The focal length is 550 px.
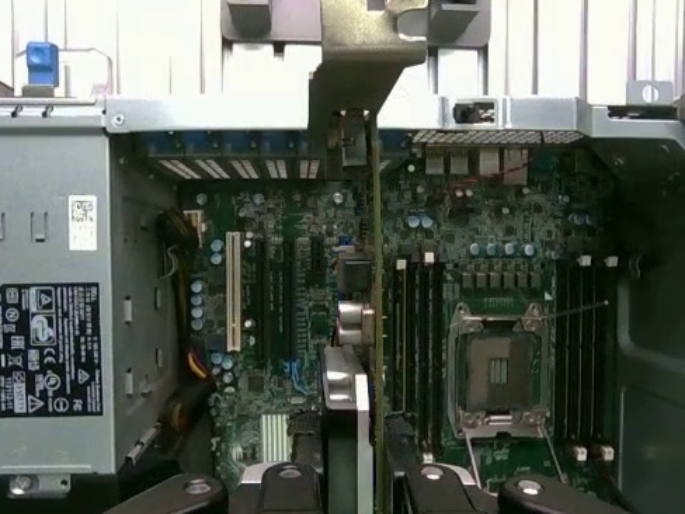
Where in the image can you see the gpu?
[375,274]

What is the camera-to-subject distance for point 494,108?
26.5 centimetres

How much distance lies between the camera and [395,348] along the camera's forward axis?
16.14 inches

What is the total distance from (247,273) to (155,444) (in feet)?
0.452

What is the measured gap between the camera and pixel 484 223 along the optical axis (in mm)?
417

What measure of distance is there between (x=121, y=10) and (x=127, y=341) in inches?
10.69

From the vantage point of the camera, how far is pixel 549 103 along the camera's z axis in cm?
26.7

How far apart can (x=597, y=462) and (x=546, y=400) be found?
0.058 meters

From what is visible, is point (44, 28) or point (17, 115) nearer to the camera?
point (17, 115)

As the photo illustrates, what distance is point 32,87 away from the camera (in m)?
0.253

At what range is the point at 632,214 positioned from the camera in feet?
1.330

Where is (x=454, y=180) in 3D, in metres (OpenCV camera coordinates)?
(0.081, -0.056, 0.409)

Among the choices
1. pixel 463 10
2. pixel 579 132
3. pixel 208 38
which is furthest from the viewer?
pixel 208 38

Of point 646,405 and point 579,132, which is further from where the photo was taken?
point 646,405

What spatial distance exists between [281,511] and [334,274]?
315 mm

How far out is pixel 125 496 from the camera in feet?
0.863

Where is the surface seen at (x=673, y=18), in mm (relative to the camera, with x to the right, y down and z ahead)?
(262, -189, 449)

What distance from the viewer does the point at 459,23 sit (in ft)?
1.349
